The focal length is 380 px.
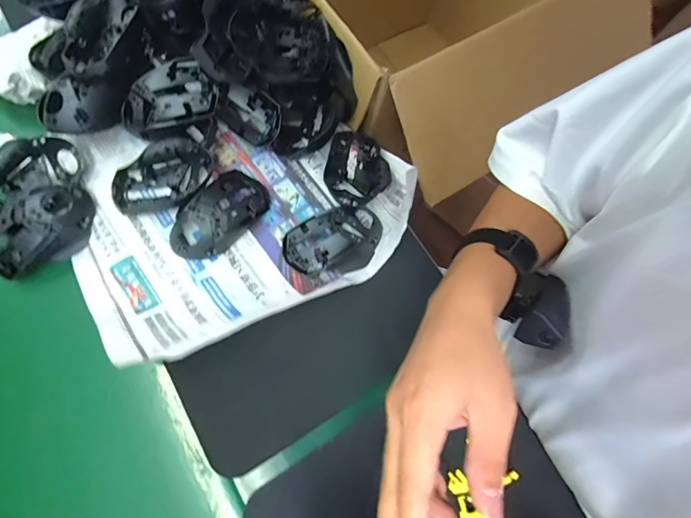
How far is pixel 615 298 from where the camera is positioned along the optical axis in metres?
0.250

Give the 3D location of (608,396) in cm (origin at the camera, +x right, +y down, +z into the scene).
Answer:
(17.8, 9.3, 26.9)

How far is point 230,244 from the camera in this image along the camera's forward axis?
1.379 feet

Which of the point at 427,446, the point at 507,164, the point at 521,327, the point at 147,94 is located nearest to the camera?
the point at 427,446

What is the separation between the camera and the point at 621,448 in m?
0.269

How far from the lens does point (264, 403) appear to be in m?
0.376

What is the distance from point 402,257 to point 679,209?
0.838ft

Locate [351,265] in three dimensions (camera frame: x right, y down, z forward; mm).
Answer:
(6, 7, 427)

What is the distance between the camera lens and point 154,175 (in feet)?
1.400

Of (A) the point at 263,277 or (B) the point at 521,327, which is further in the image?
(A) the point at 263,277

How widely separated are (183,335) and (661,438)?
0.352m

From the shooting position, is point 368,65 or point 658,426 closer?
point 658,426

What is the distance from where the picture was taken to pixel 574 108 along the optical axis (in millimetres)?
275

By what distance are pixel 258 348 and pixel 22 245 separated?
0.260 meters

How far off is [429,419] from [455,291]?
3.59 inches

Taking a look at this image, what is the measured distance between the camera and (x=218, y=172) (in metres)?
0.447

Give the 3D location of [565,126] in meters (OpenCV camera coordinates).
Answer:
(0.165, -0.100, 0.285)

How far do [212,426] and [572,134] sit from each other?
39.7 cm

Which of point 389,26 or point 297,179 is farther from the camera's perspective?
point 389,26

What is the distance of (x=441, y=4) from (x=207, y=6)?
1.092 metres

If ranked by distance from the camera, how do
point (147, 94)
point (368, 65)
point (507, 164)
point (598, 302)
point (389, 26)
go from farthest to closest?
point (389, 26) > point (368, 65) > point (147, 94) > point (507, 164) > point (598, 302)

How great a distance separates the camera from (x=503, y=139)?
1.164 ft

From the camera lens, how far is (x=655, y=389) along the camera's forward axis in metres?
0.233
